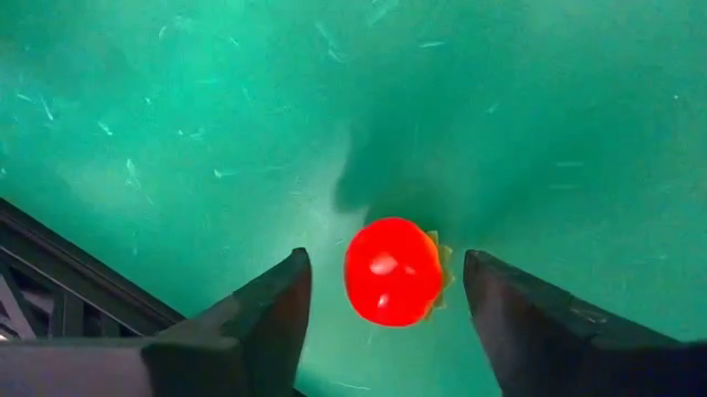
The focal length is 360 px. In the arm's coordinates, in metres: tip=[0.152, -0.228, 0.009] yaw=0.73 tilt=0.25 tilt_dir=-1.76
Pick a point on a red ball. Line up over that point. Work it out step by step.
Red ball: pixel (389, 270)
Where the gripper would land: (389, 264)
Gap right in the image ≈ 0.001 m
Gap up in the image ≈ 0.009 m
Image right, in the arm's axes = (cos(yaw), sin(yaw)) = (cos(0.73), sin(0.73)) = (0.745, 0.667)
Image up, in the arm's axes = (-sin(yaw), cos(yaw)) = (-0.667, 0.745)
Move = gap right * image right + gap up * image up = 0.001 * (0.745, 0.667) + 0.009 * (-0.667, 0.745) = (-0.005, 0.007) m
New position = tip + move = (0.152, -0.228) + (-0.005, 0.007) = (0.147, -0.221) m
Length of the move = sqrt((-0.005)^2 + 0.007^2) = 0.009 m
Lined up before moving (within 0.02 m)? 0.009 < 0.02, so yes
